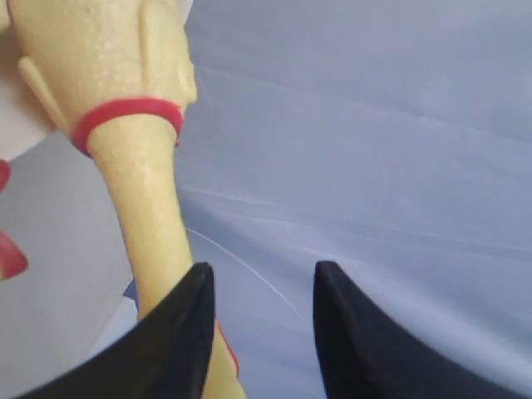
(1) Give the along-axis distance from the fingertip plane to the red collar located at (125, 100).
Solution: 3.2 in
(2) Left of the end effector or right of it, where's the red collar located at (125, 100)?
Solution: left
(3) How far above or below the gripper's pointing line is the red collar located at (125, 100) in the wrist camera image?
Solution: up: 1.7 in
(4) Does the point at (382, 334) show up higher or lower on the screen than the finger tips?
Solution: lower
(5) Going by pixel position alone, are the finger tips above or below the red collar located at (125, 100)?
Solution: below
